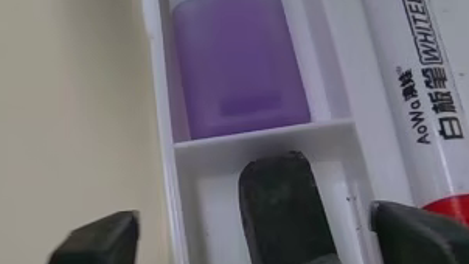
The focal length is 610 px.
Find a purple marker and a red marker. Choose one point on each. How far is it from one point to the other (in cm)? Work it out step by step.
Purple marker: pixel (243, 84), depth ≈ 13.0 cm
Red marker: pixel (440, 154), depth ≈ 12.2 cm
Gap across the image ≈ 4.2 cm
Depth gap = 13.0 - 12.2 = 0.8 cm
Total distance = sqrt(gap across the image^2 + depth gap^2) = sqrt(4.2^2 + 0.8^2) = 4.3 cm
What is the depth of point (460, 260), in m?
0.076
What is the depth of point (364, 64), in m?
0.143
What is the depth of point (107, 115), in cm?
14.5
